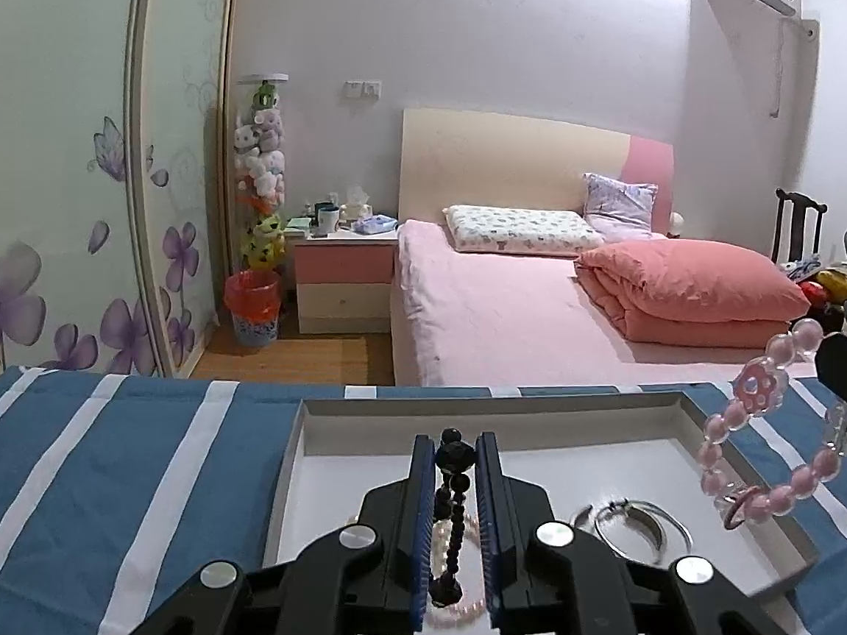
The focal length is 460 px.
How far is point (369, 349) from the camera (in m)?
1.931
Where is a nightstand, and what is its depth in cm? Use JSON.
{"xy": [344, 269], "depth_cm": 189.7}
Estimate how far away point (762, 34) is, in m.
1.924
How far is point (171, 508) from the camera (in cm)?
24.4
